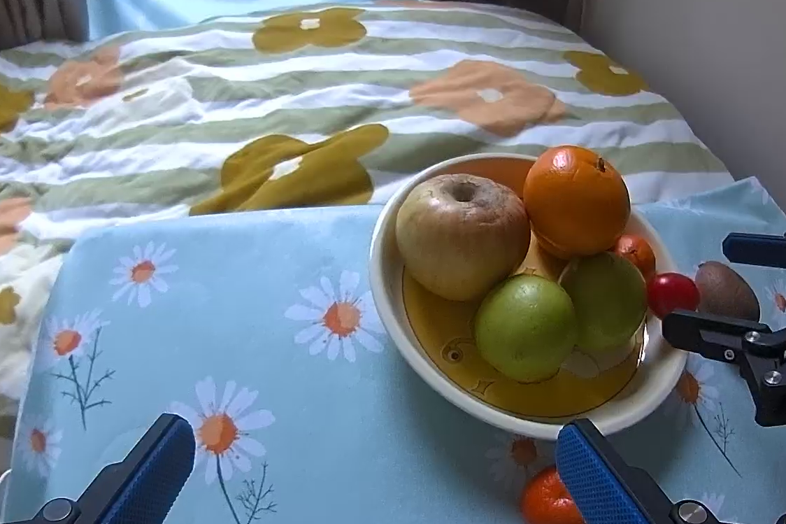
- width of the brownish apple at column 461, row 236?
- 2.6 inches.
- Between the striped flowered quilt at column 241, row 99 and the red tomato at column 673, row 293, what's closest to the camera?
- The red tomato.
- Give the depth of the kiwi at column 727, row 285 relative to the camera.
- 9.1 inches.
- Seen from the camera, which is farther off, the cream bowl at column 388, row 302 or the small mandarin at column 552, row 505?
- The cream bowl.
